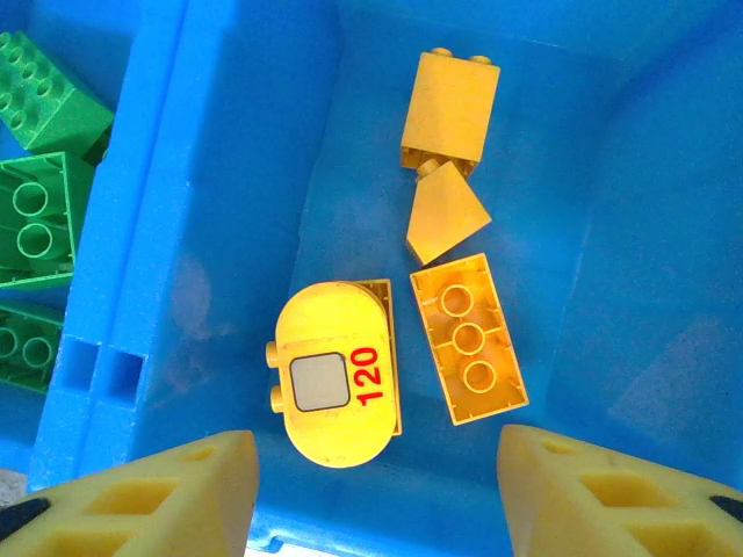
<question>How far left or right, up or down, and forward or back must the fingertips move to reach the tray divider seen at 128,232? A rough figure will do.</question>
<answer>6 centimetres to the left, 4 centimetres up, 3 centimetres forward</answer>
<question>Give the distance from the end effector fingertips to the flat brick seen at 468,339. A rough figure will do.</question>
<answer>10 centimetres</answer>
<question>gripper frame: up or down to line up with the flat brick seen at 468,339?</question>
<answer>down</answer>
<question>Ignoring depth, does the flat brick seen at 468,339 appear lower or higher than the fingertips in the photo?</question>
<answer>higher</answer>
